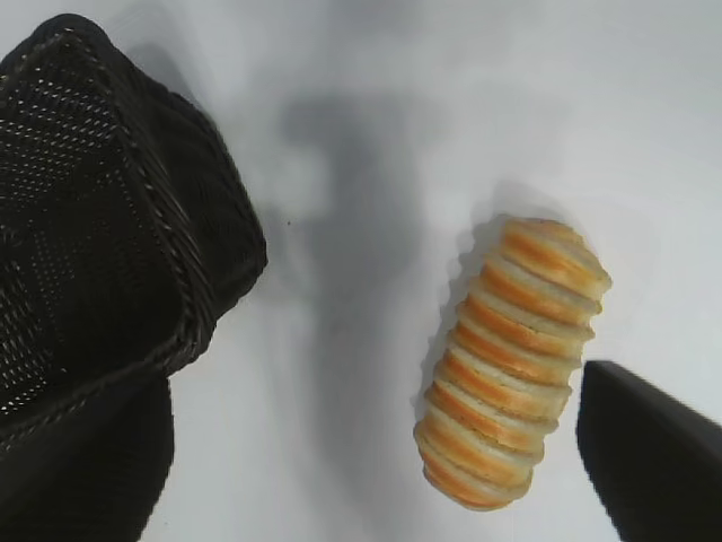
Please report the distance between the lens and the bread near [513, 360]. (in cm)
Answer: Approximately 25.6 centimeters.
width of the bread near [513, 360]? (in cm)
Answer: Maybe 6.1 centimeters.
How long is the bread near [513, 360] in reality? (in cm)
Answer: That's around 13.8 centimeters.
